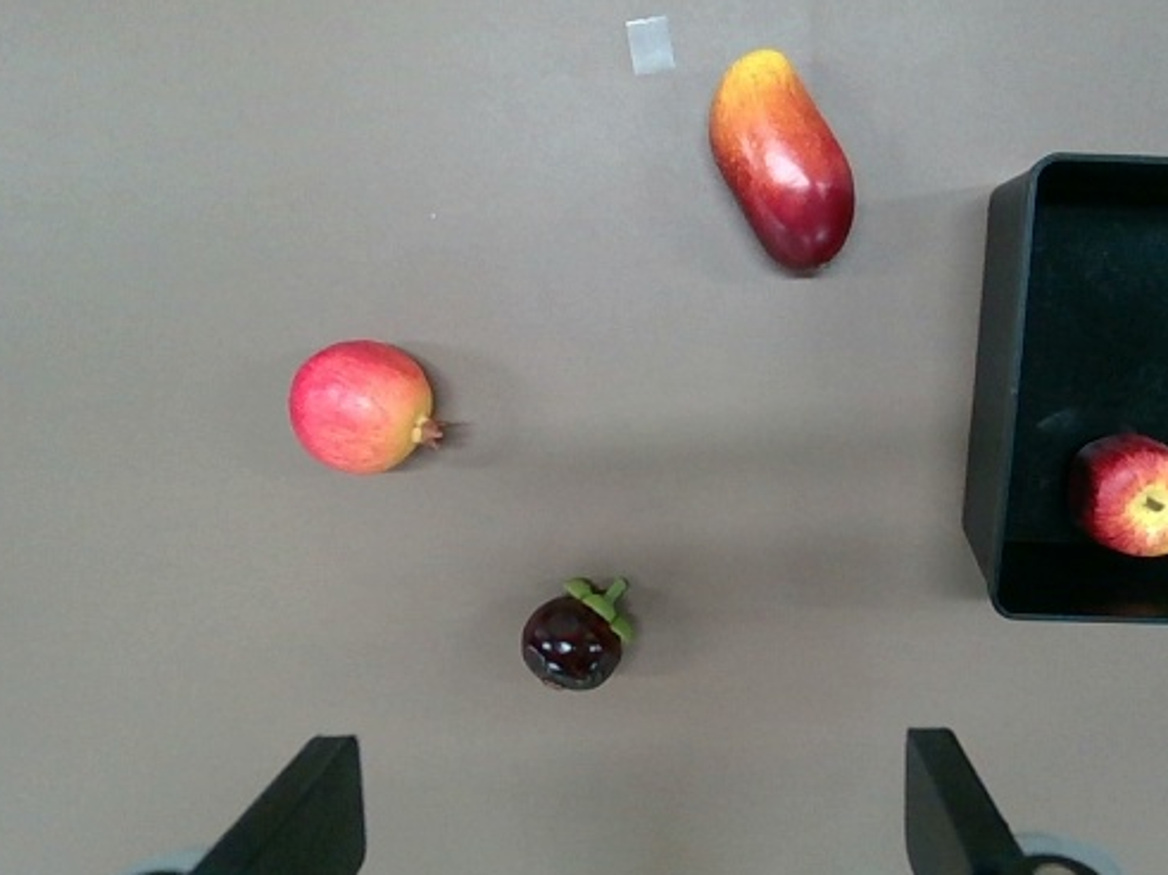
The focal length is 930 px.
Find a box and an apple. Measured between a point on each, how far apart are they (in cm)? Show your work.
Box: pixel (1152, 288), depth ≈ 55.2 cm
Apple: pixel (1135, 495), depth ≈ 51.1 cm
Difference in the image plane ≈ 12.4 cm
Depth difference = 55.2 - 51.1 = 4.1 cm
Straight-line distance = sqrt(difference in the image plane^2 + depth difference^2) = sqrt(12.4^2 + 4.1^2) = 13.1 cm
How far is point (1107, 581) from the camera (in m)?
0.52
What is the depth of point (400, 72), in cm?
53.5
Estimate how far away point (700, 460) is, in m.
0.58
